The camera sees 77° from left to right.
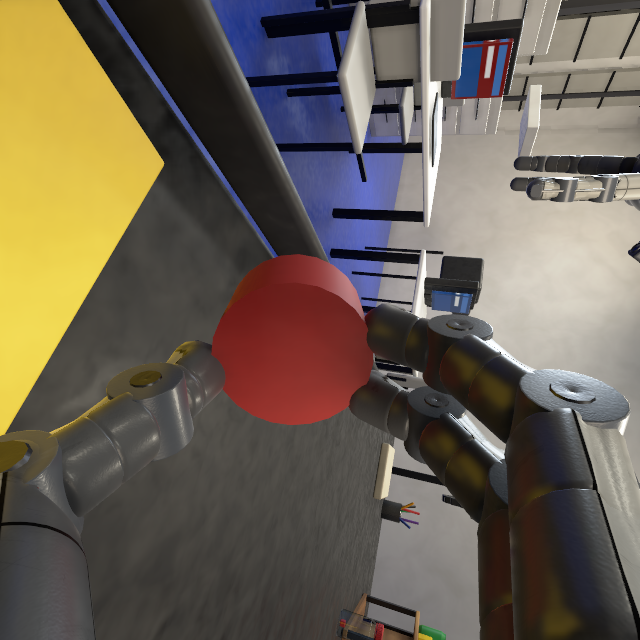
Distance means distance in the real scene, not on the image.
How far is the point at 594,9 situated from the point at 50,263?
6129 mm

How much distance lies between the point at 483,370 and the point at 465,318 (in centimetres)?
2.4

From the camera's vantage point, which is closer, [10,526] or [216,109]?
[10,526]

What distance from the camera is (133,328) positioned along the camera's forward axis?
0.28m

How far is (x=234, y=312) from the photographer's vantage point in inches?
4.46

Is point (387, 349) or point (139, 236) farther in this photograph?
point (139, 236)

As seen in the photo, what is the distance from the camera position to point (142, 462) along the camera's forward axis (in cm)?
9.2

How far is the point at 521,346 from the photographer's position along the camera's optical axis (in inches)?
196.46

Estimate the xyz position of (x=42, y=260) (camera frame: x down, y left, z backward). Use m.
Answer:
(-0.028, 0.130, -0.190)

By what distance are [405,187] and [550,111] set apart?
220.8 cm

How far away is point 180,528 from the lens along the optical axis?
0.36 meters

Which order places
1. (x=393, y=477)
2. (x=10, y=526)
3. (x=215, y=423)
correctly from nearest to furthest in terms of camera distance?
(x=10, y=526) → (x=215, y=423) → (x=393, y=477)

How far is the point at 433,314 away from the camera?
5411 mm

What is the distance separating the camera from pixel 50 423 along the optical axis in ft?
0.75

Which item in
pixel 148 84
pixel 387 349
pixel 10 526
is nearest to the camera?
pixel 10 526

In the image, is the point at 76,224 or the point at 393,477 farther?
the point at 393,477

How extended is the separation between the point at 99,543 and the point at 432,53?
2207mm

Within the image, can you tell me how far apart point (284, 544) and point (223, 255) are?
1.635ft

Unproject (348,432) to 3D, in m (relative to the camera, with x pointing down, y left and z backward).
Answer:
(0.284, -0.072, -1.019)

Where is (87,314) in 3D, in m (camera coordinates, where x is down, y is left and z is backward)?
(-0.003, 0.140, -0.243)

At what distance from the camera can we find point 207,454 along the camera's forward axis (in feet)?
1.28

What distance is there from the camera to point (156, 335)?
30.2 centimetres

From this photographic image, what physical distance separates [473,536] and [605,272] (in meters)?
3.58
